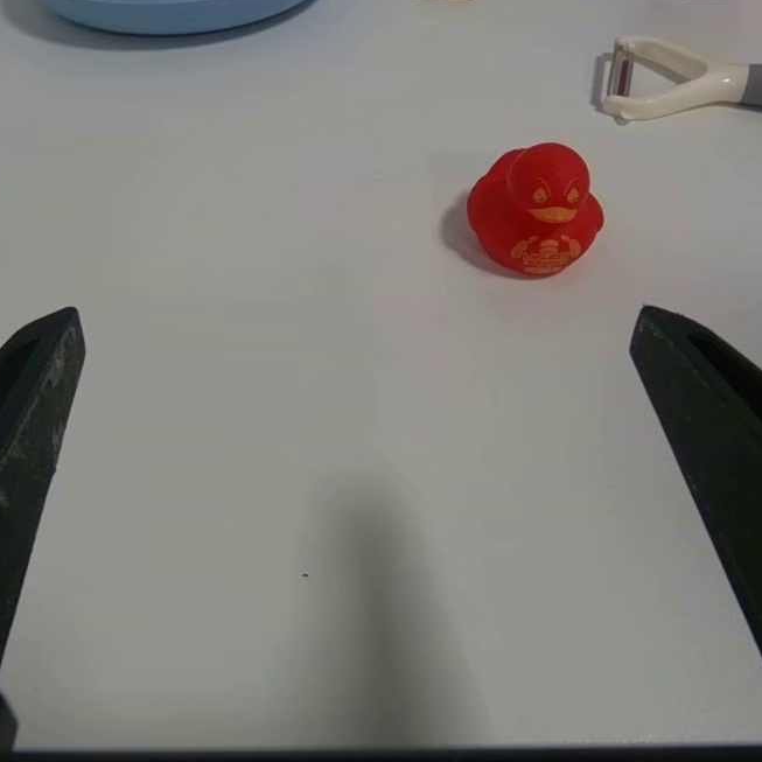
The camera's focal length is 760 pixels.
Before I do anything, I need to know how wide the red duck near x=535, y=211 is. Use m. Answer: approx. 0.040 meters
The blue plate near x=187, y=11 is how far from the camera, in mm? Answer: approx. 380 millimeters
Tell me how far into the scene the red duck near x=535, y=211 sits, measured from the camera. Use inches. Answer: approx. 9.4 inches
